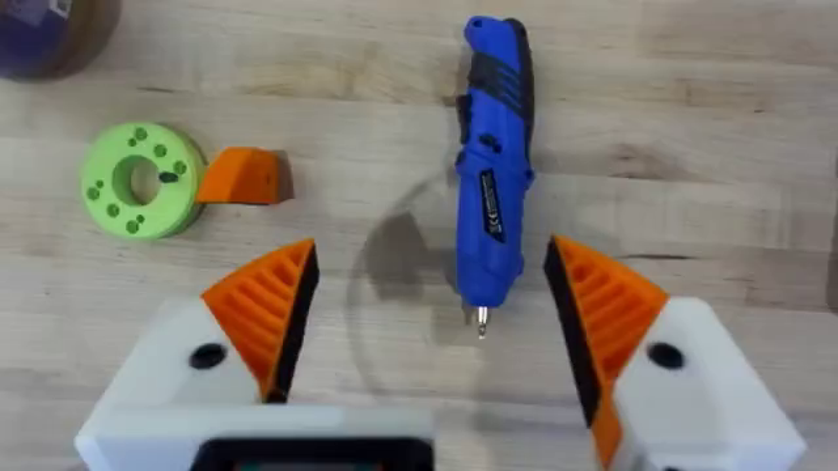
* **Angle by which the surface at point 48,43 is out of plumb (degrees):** 6
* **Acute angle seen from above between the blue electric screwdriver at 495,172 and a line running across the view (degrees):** 90
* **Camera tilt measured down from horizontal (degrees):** 86
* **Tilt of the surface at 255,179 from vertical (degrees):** 2
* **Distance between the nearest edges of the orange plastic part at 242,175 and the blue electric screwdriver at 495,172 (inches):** 5
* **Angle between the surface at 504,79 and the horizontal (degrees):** 2
